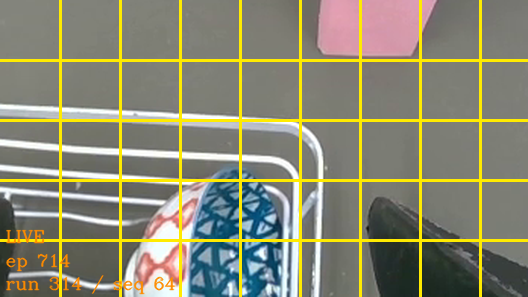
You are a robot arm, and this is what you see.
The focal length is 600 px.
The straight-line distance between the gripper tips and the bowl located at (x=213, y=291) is 17 cm.
